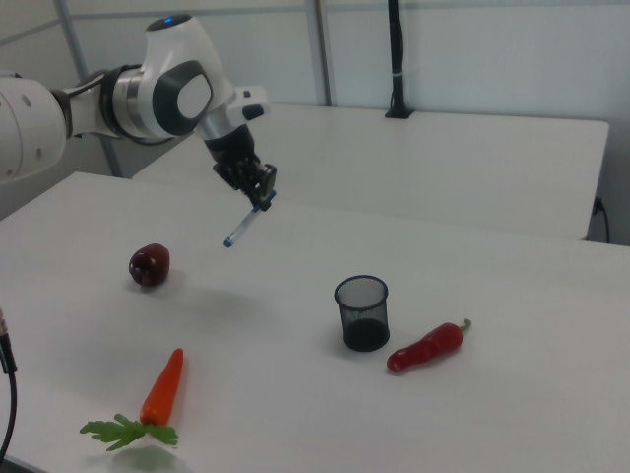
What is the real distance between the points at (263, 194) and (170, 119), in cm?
25.4
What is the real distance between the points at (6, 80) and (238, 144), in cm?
38.6
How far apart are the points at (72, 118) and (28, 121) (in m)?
0.195
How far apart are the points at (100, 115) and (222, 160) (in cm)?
20.2
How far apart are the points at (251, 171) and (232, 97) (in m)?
0.133
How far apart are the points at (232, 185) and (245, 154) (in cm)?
10.5
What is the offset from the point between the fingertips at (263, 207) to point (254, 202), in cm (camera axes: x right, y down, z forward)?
-1.5, -0.8, -1.0
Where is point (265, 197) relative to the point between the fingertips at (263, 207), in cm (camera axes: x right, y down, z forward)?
0.6, -1.6, -2.7
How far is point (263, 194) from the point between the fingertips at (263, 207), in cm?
6.0
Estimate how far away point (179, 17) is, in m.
0.845
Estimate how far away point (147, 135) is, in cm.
84.4
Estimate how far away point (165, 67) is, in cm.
80.8
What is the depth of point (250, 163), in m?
0.977
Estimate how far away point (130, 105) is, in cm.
81.0
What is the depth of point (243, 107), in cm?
91.4
